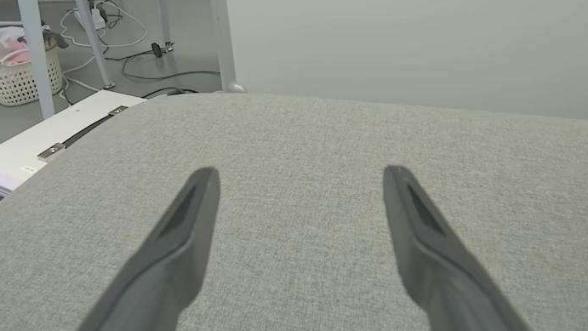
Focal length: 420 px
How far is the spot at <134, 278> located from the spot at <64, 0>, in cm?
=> about 272.1 centimetres
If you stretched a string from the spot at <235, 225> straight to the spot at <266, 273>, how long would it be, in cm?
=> about 4.6 centimetres
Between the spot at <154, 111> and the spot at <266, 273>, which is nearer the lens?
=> the spot at <266, 273>
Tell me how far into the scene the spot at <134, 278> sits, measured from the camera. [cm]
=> about 7.2 centimetres
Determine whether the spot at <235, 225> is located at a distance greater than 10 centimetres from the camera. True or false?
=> true
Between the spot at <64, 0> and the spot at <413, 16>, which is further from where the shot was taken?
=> the spot at <64, 0>
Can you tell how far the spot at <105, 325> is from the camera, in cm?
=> about 6.4 centimetres
